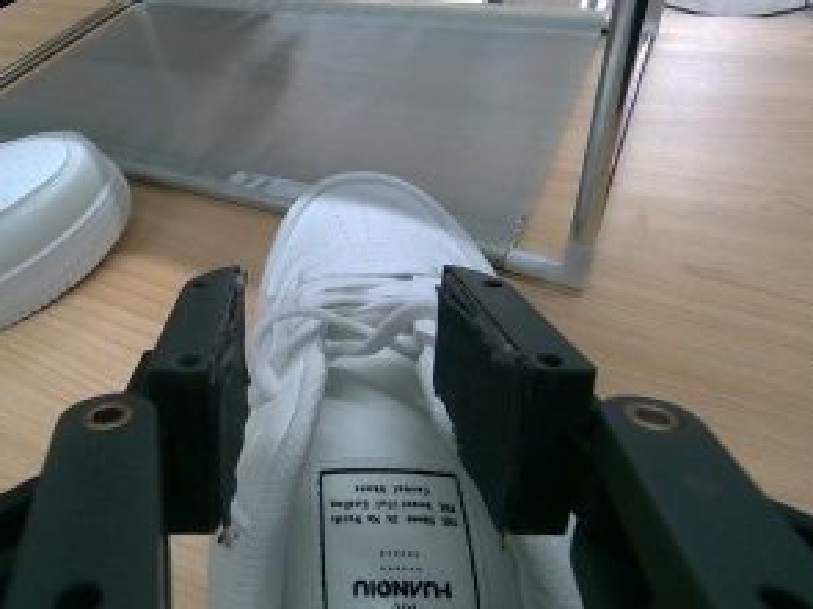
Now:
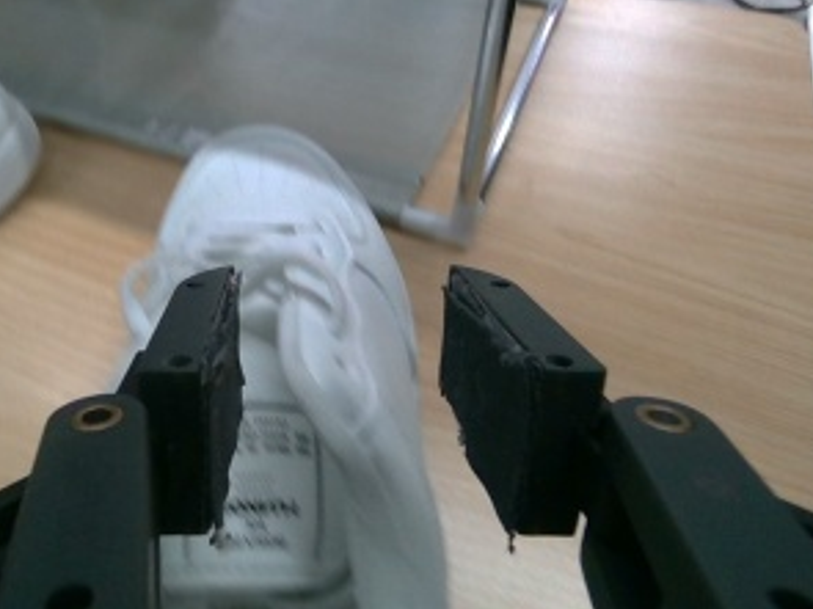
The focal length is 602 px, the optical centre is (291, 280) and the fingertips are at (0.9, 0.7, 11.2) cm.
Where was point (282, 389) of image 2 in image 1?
[423, 455]
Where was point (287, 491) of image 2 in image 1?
[438, 569]
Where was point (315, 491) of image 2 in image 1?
[468, 569]
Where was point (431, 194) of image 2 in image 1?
[536, 234]
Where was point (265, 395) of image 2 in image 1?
[404, 461]
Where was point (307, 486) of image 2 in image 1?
[458, 563]
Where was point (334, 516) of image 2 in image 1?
[493, 596]
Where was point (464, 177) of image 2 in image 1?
[579, 214]
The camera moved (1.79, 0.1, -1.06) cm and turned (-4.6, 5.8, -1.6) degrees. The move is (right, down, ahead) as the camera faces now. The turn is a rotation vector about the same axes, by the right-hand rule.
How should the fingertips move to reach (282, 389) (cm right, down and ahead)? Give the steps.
Match in image 1: (423, 455)
Lens distortion: small
Without the rotation = (423, 455) rotated by (4.6, -5.8, 1.6) degrees = (354, 404)
Disparity in x = 354 - 282 = 72 px
Pixels from centre = 354 - 291 = 63 px
Depth = (focal length × move right - pixels from centre × move ahead) / disparity = (602 × 1.79 - 63 × (-1.06)) / 72 = (1077.58 - (-66.78)) / 72 = 1144.36 / 72 = 15.9 cm
Right of the camera = (x - centre x) × depth / focal length = (282 - 291) × 15.9 / 602 = -0.2 cm
Down from the camera = (y - centre y) × depth / focal length = (389 - 280) × 15.9 / 602 = 2.9 cm
From the fingertips = (right, down, depth) - fingertips = (-0.2, 2.9, 15.9) - (0.9, 0.7, 11.2) = (-1.1, 2.2, 4.7) cm
Between the fingers? no
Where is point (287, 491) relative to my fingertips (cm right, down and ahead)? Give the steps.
Match in image 1: (438, 569)
Lens distortion: small
Without the rotation = (438, 569) rotated by (4.6, -5.8, 1.6) degrees = (364, 510)
Disparity in x = 364 - 287 = 77 px
Pixels from centre = 364 - 291 = 73 px
Depth = (focal length × move right - pixels from centre × move ahead) / disparity = (602 × 1.79 - 73 × (-1.06)) / 77 = (1077.58 - (-77.38)) / 77 = 1154.96 / 77 = 15.0 cm
Right of the camera = (x - centre x) × depth / focal length = (287 - 291) × 15.0 / 602 = -0.1 cm
Down from the camera = (y - centre y) × depth / focal length = (491 - 280) × 15.0 / 602 = 5.3 cm
From the fingertips = (right, down, depth) - fingertips = (-0.1, 5.3, 15.0) - (0.9, 0.7, 11.2) = (-1.0, 4.6, 3.8) cm
Between the fingers? no
